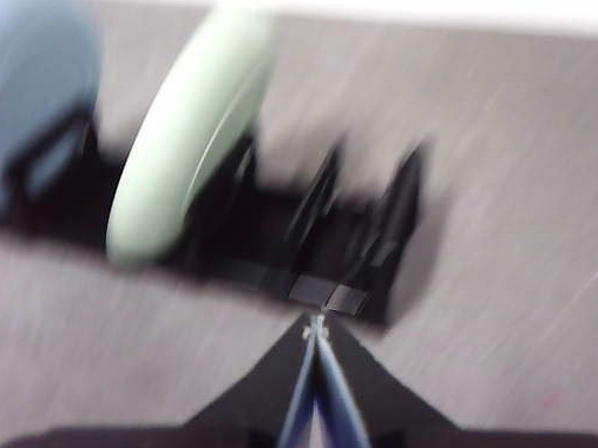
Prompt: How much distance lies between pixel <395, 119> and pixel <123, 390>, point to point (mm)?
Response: 369

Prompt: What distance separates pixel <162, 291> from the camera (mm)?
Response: 409

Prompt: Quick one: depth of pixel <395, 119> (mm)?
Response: 556

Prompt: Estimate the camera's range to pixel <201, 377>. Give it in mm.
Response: 353

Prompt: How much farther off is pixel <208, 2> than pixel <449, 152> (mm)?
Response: 288

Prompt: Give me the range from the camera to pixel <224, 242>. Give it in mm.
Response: 416

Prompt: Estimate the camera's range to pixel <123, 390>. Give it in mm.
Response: 350

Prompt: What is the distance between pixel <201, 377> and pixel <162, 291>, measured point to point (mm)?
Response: 85

